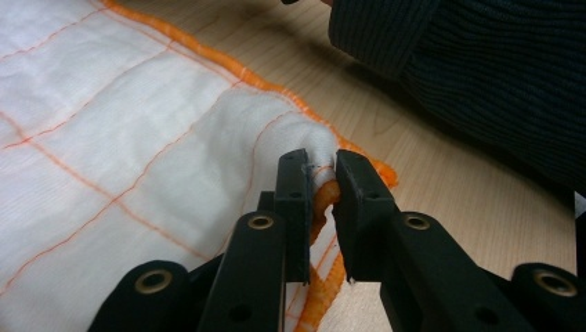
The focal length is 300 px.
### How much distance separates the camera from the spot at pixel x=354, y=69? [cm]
20.4

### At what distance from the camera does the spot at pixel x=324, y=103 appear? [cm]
18.1

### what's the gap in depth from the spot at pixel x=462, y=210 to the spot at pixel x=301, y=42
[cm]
4.5

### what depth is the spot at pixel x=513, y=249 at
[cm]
15.6

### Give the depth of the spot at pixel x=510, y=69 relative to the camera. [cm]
14.8

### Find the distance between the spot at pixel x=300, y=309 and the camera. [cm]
10.1

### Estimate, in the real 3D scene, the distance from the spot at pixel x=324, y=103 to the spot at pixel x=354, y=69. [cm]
4.3

